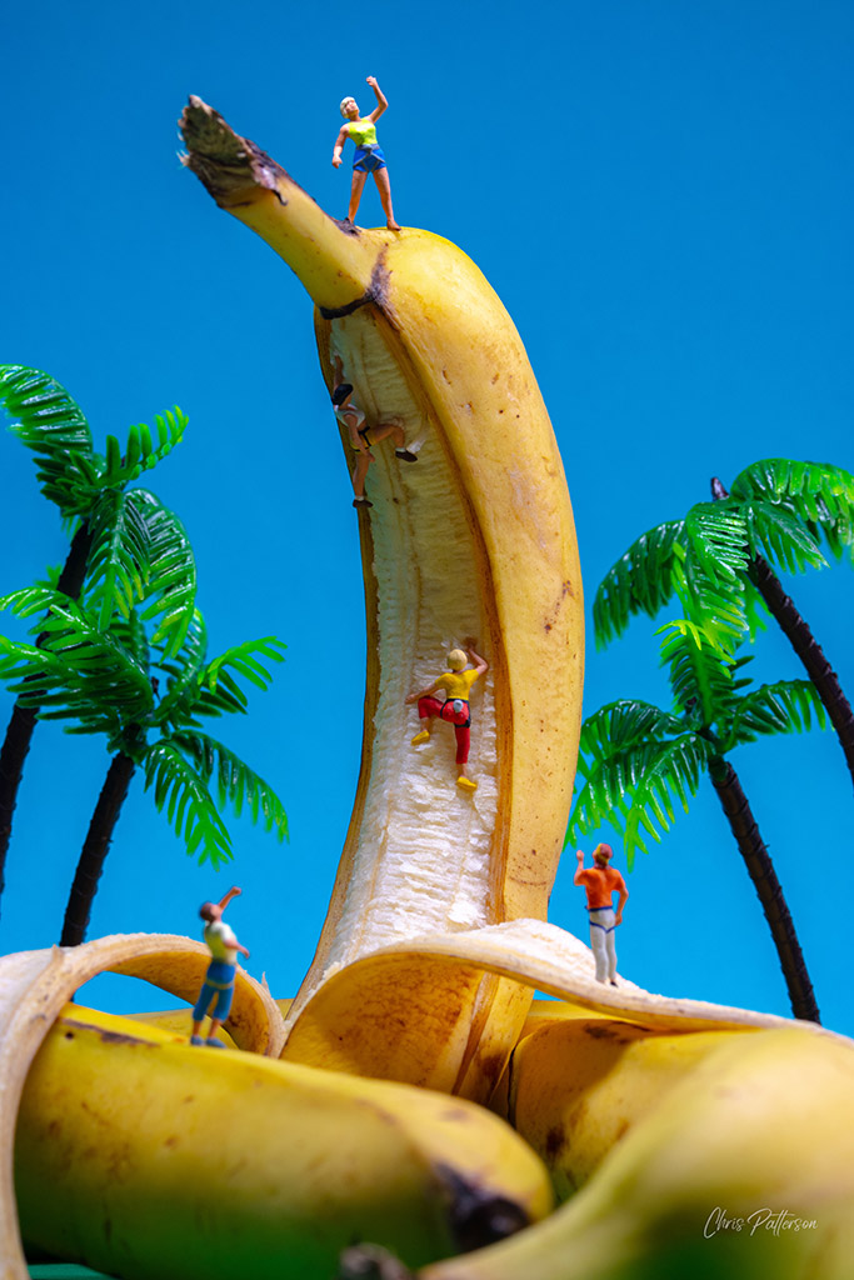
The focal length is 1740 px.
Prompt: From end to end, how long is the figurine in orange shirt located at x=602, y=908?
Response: about 0.8 in

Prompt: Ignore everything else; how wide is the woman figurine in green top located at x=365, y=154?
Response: about 0.3 in

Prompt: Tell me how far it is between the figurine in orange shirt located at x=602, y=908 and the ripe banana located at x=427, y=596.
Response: about 2.4 in

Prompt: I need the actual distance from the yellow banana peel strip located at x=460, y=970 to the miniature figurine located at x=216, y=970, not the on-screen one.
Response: about 1.4 in

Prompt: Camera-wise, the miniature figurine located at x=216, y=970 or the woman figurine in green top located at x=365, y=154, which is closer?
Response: the miniature figurine

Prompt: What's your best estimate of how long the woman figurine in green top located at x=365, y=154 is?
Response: about 1.0 in

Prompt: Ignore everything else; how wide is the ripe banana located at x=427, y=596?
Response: about 1.3 in

